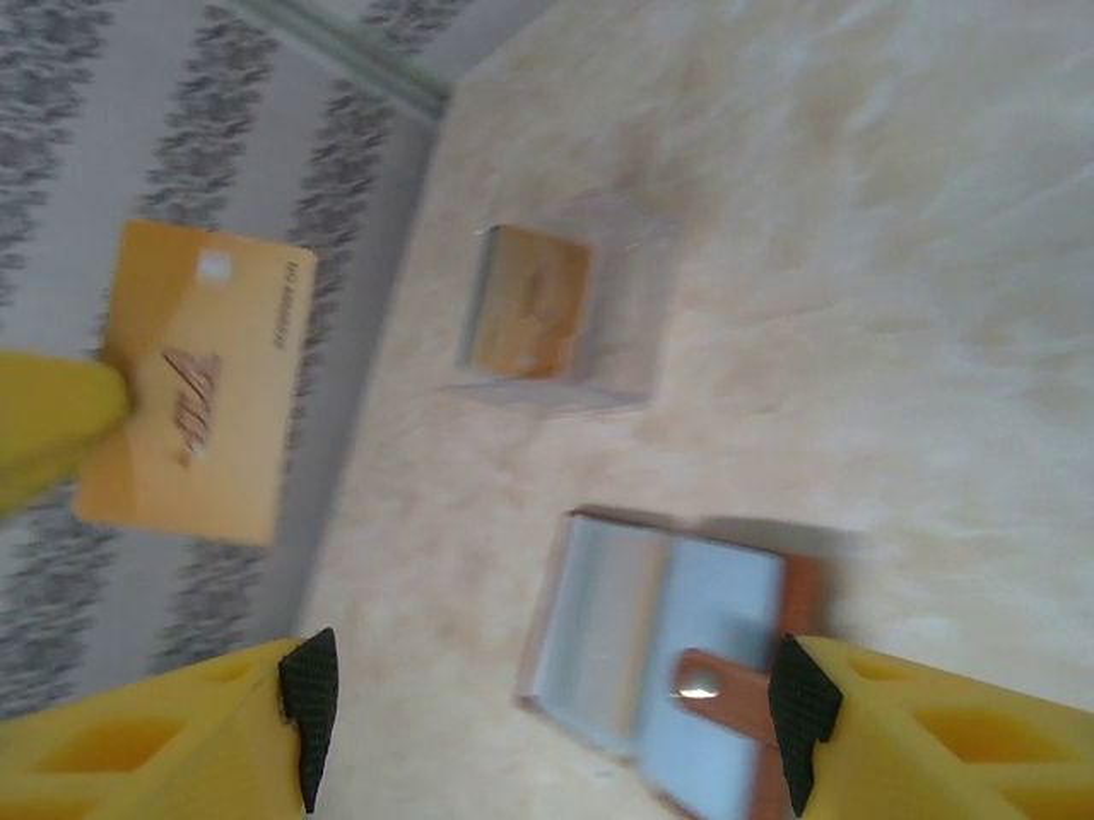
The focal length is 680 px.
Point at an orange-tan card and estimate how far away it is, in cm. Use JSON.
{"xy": [207, 325], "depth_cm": 19.0}
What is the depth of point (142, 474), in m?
0.187
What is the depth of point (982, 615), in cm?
20.1
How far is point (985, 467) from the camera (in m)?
0.211
